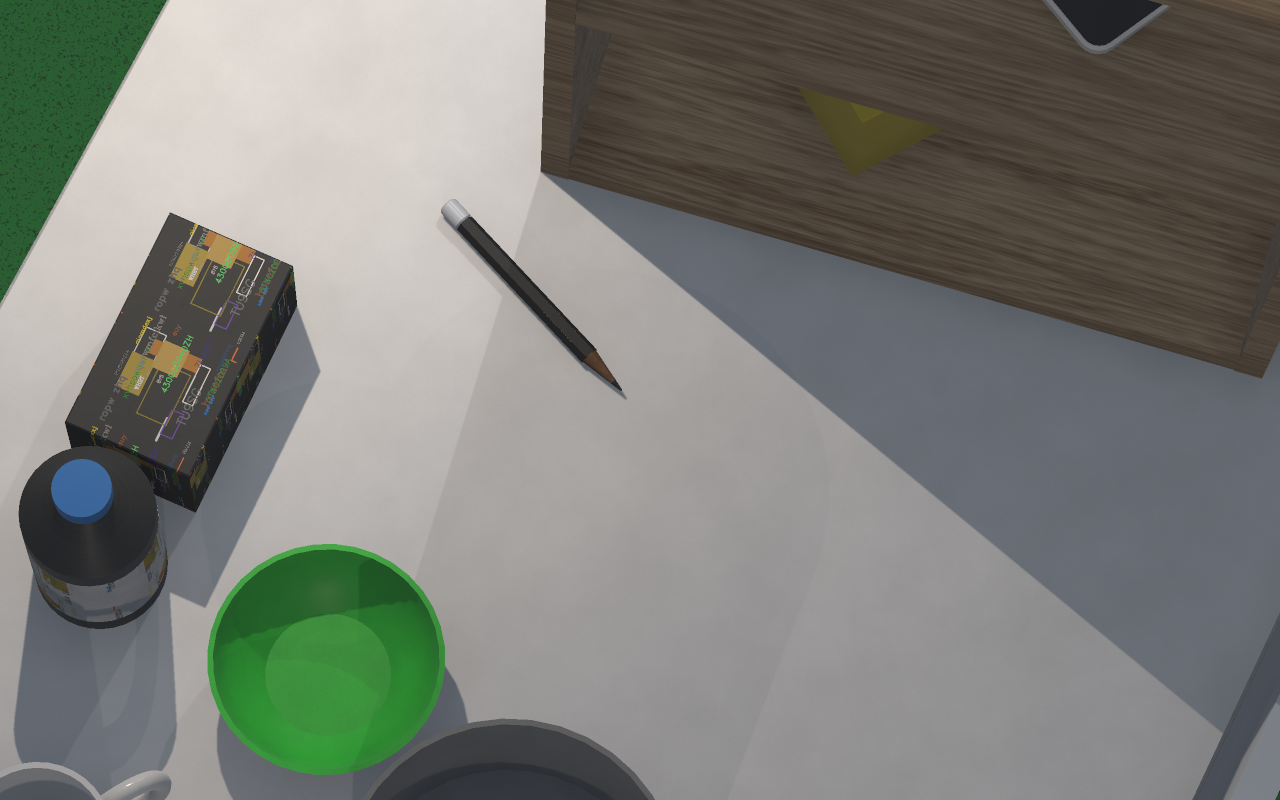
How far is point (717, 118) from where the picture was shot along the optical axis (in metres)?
2.916

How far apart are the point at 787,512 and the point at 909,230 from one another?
6.51 inches

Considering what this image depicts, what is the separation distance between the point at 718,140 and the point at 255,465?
0.989ft

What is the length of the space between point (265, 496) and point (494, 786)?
0.646 ft

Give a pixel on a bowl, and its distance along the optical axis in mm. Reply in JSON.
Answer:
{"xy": [326, 659], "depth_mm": 2836}

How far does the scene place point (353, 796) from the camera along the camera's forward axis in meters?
2.820

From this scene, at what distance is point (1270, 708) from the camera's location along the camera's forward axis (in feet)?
9.104

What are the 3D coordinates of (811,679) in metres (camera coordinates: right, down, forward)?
(0.089, 0.145, 2.845)

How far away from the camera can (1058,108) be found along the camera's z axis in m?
2.673

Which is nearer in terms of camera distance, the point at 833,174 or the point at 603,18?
the point at 603,18

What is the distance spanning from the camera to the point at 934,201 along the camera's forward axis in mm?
2906

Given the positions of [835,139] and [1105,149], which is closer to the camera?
[1105,149]

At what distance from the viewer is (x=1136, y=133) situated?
267.0cm

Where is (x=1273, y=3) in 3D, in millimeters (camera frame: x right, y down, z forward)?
(283, -177, 2440)

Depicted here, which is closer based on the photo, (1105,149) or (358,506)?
(1105,149)

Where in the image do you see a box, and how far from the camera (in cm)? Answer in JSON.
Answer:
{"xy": [185, 358], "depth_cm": 281.2}

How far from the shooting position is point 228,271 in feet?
9.273

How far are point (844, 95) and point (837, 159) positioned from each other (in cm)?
23.1

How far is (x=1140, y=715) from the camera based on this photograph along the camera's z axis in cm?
284.4
